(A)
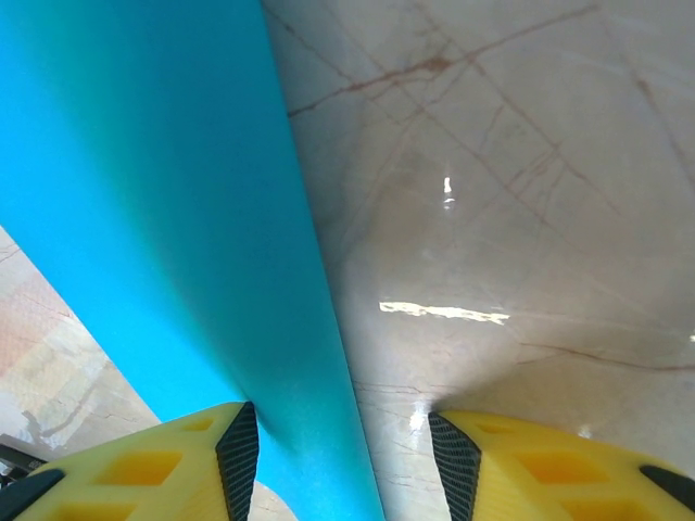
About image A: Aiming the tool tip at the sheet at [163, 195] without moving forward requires 2.9 centimeters left and 5.3 centimeters up.
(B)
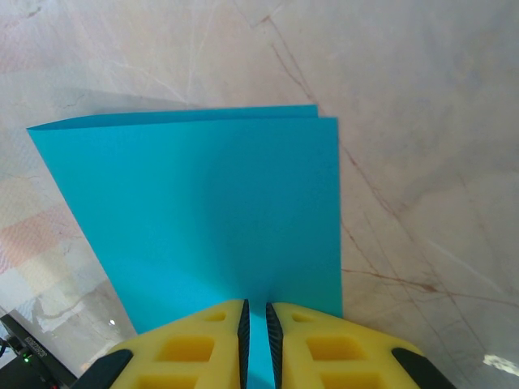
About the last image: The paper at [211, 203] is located 3.7 centimeters from the end effector's fingertips.
